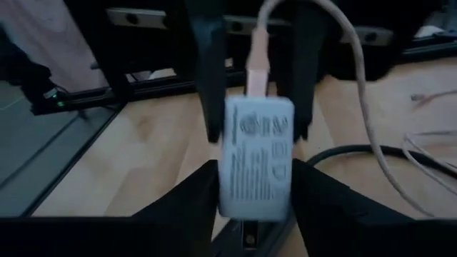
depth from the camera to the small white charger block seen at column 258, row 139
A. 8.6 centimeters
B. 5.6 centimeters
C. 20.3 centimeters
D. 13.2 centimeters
A
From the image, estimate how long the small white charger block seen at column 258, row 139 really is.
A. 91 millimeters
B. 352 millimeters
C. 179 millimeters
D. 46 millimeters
D
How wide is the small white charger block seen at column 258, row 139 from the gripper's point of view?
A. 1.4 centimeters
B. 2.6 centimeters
B
